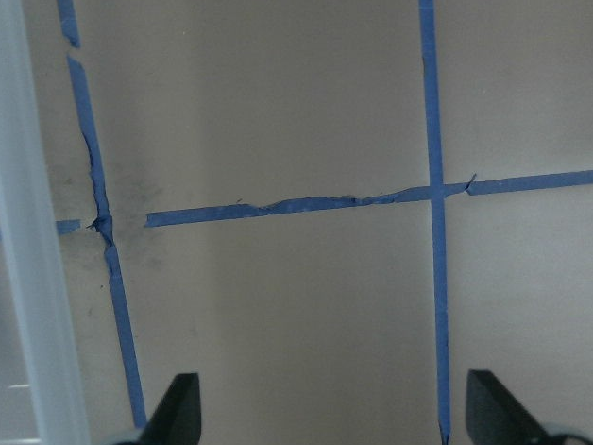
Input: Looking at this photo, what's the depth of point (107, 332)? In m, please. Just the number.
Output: 0.323
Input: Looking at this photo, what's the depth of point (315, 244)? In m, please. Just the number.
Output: 0.317
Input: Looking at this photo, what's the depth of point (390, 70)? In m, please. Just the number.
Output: 0.296
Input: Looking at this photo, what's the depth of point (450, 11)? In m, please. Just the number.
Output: 0.290
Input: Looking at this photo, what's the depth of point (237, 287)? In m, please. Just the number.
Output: 0.321
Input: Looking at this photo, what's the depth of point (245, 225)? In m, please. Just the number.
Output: 0.312
